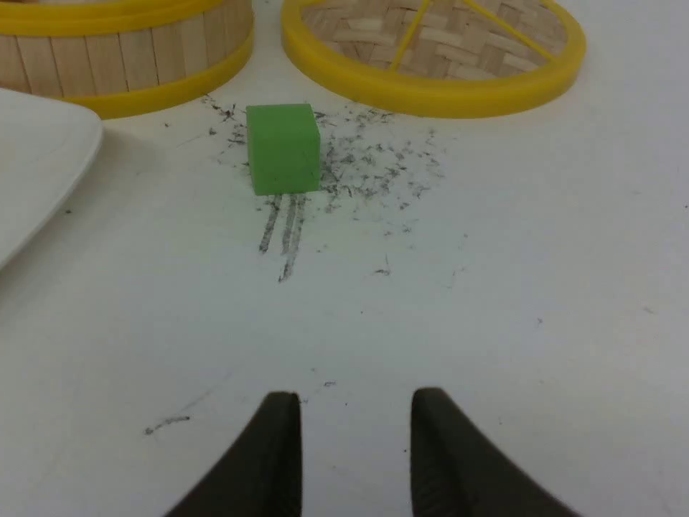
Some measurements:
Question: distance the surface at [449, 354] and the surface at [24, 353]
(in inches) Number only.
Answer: 6.8

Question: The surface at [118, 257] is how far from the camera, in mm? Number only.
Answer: 302

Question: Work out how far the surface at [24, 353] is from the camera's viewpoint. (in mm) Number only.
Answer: 258

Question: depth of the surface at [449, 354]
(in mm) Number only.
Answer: 272

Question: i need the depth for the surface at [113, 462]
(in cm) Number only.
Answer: 22.6

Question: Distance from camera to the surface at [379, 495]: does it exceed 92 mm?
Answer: Yep.

